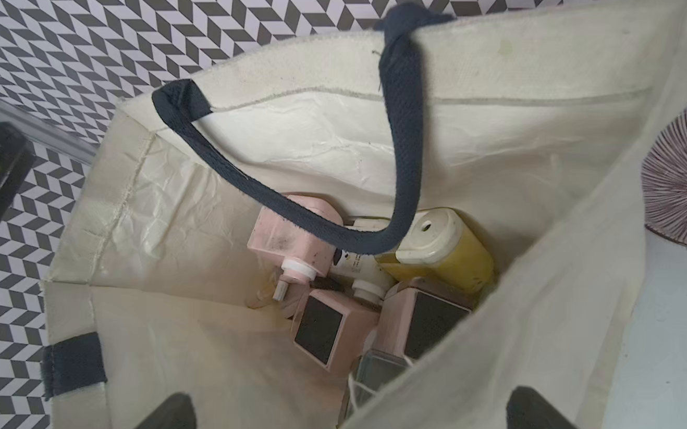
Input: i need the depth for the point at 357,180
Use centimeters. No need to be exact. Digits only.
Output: 24
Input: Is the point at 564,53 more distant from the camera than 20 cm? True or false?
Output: False
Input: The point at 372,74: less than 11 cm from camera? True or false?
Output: False
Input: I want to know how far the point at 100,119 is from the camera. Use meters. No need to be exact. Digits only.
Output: 0.58
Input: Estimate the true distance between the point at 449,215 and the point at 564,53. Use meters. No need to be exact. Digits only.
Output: 0.14
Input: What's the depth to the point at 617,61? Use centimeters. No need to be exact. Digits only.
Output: 11
